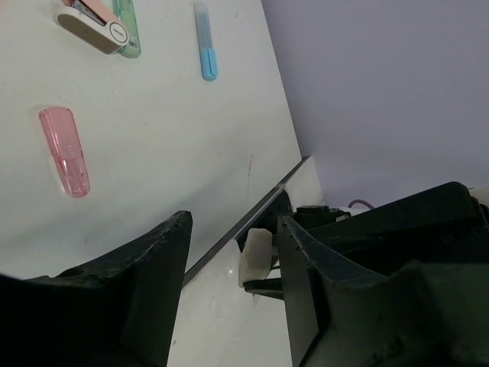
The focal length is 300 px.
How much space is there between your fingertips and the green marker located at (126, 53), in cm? 28.3 cm.
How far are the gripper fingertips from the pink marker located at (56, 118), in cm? 21.9 cm.
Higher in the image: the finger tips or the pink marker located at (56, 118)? The pink marker located at (56, 118).
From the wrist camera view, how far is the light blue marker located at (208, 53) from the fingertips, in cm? 37.7 cm.
